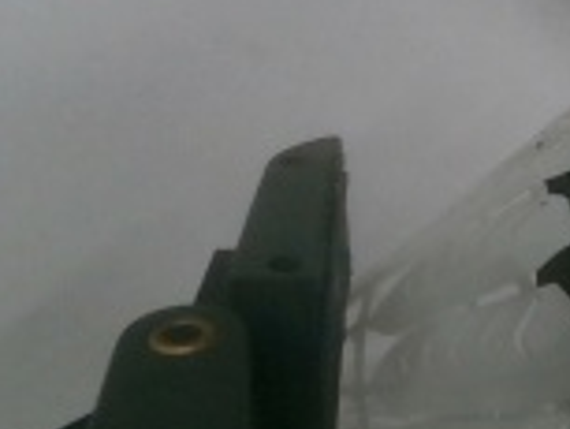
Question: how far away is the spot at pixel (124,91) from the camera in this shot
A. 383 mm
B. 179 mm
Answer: B. 179 mm

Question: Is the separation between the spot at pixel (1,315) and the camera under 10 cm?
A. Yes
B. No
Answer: B. No

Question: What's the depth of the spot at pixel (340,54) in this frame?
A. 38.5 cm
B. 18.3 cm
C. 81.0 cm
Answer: B. 18.3 cm

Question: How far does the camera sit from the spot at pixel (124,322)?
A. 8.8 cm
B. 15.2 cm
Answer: B. 15.2 cm

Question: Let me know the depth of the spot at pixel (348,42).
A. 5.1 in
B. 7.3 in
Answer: B. 7.3 in

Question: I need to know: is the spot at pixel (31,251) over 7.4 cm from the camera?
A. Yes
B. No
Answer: A. Yes

